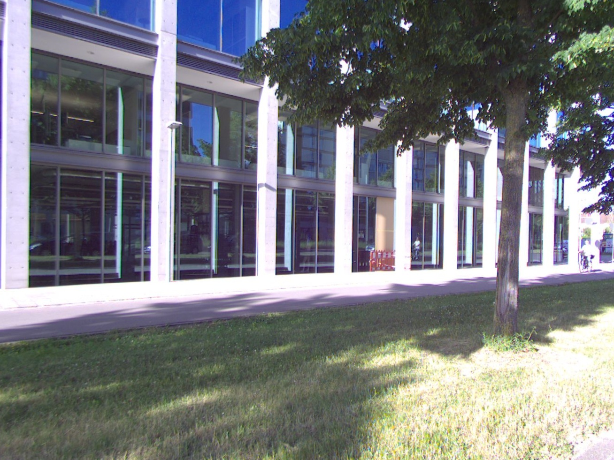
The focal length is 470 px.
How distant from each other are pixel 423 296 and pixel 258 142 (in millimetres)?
8042

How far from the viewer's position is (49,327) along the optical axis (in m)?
7.60

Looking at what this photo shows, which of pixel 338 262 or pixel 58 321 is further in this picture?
pixel 338 262

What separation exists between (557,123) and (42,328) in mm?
15969

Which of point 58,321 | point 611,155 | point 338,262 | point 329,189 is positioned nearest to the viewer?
point 58,321

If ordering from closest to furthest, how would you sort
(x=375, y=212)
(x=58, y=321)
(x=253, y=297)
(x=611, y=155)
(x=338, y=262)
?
(x=58, y=321) < (x=253, y=297) < (x=611, y=155) < (x=338, y=262) < (x=375, y=212)

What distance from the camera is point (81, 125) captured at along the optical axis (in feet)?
79.9

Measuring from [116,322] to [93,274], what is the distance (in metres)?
9.60

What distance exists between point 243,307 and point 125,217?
917cm

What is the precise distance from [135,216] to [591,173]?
15.2 meters

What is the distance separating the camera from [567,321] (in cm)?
811

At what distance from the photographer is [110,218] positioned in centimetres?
1519

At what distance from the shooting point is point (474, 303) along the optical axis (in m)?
10.3

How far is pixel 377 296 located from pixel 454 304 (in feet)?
7.76

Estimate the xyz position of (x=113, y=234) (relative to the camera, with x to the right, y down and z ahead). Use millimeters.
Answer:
(-6189, 140, 15307)

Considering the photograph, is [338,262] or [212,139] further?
[338,262]

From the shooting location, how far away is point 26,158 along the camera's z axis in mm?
12071

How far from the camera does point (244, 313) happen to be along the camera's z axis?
8.95m

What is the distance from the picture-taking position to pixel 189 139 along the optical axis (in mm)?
42235

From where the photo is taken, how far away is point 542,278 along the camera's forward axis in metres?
18.7

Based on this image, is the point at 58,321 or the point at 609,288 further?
the point at 609,288

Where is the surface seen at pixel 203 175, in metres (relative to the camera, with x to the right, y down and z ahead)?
(-3.67, -1.88, 16.93)

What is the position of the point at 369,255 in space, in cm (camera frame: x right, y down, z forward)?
(311, 124, 2285)
